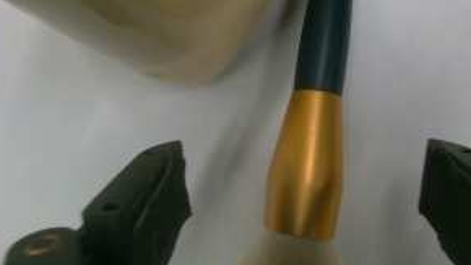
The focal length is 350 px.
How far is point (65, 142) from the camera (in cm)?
13.2
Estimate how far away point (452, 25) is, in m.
0.132
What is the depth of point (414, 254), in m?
0.131
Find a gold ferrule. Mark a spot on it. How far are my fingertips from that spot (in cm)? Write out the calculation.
Where the fingertips would meet: pixel (300, 163), depth ≈ 11.4 cm
Gold ferrule: pixel (304, 179), depth ≈ 10.7 cm
Ahead = object depth − fingertip depth = 10.7 − 11.4 = -0.7 cm
Right of the fingertips ≈ 0.1 cm
Down from the fingertips ≈ 0.5 cm
Distance = √(ahead² + right² + down²) = √((-0.7)² + 0.1² + 0.5²) = 0.9 cm
